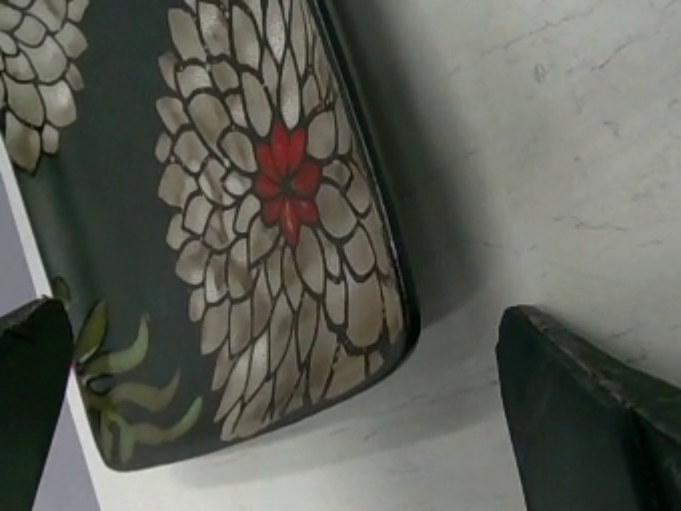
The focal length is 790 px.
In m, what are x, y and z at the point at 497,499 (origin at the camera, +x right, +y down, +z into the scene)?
(0.033, 0.051, 0.168)

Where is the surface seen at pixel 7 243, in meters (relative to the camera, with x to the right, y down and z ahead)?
(-0.191, -0.007, 0.443)

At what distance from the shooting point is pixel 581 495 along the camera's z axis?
0.347ft

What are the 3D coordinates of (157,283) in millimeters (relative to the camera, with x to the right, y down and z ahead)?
(-58, 9, 249)

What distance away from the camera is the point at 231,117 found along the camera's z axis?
7.84 inches

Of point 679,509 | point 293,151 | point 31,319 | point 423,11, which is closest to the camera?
point 679,509

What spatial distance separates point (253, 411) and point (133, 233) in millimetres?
92

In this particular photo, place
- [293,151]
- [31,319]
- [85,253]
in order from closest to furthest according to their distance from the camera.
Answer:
1. [31,319]
2. [293,151]
3. [85,253]

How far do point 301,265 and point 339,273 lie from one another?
0.02m

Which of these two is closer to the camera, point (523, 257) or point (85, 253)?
point (523, 257)

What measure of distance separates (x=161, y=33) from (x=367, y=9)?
7.8 centimetres

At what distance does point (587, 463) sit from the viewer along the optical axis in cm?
10.3

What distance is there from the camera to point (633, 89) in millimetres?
126

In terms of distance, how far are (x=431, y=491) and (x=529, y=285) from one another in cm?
6.2

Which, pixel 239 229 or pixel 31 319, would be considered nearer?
pixel 31 319

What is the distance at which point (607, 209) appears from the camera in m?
0.13

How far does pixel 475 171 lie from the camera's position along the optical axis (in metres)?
0.15

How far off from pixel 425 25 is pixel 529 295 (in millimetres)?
57

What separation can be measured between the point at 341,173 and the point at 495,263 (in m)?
0.04

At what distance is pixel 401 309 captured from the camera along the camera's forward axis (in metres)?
0.14

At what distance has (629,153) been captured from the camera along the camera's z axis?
0.13 meters

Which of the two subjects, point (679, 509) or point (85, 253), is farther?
point (85, 253)

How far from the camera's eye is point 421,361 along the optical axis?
0.18m
